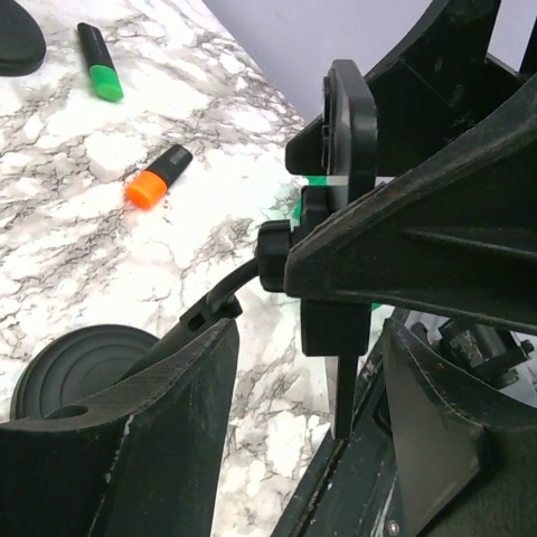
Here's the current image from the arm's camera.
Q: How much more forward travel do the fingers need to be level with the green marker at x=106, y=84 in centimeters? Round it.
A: 34 cm
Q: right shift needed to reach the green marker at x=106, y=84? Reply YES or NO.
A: NO
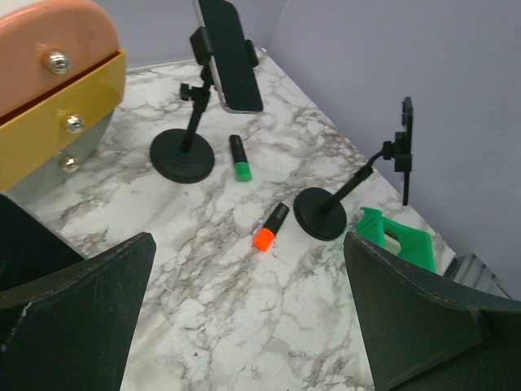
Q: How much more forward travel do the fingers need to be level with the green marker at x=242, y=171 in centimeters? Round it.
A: 33 cm
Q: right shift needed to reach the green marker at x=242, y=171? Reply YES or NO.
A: NO
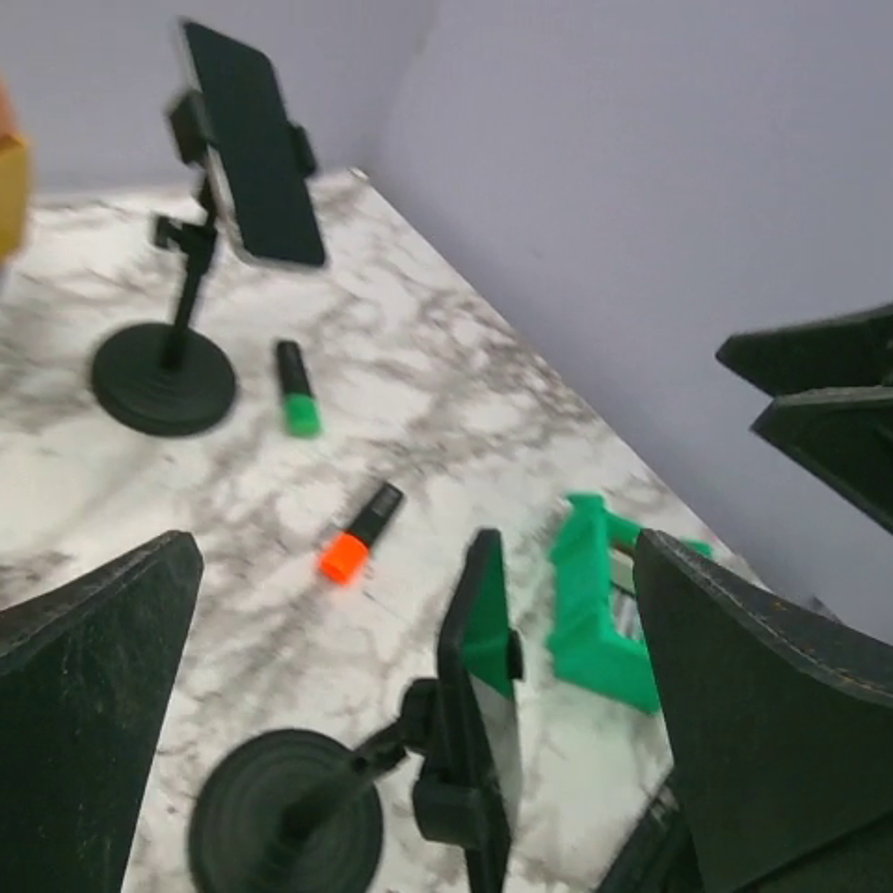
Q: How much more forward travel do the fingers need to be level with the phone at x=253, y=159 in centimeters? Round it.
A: 31 cm
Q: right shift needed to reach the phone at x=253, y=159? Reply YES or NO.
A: NO
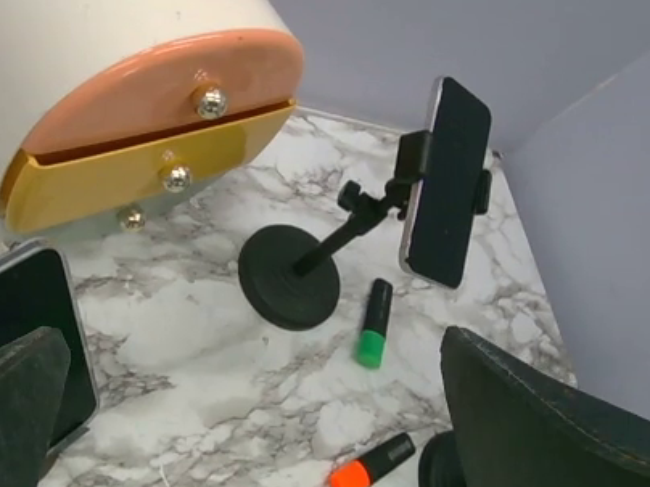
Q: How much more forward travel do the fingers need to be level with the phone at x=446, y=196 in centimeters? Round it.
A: 24 cm
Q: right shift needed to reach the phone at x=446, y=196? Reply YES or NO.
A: YES
